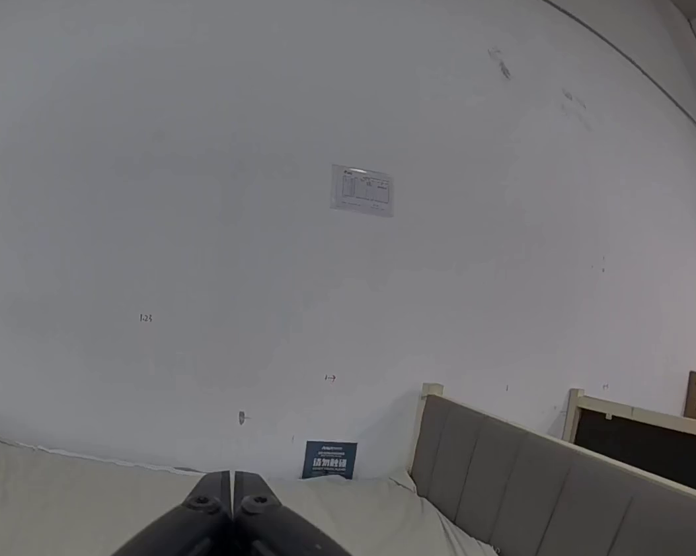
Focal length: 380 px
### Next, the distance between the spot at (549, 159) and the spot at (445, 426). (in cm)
The distance is about 134.3 centimeters.

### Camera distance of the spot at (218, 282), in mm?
1125 millimeters.

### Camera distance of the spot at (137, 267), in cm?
About 104.9 centimeters.

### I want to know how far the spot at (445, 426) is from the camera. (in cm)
About 103.9 centimeters from the camera.

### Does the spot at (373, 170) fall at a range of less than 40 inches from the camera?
No

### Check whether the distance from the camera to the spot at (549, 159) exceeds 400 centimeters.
No

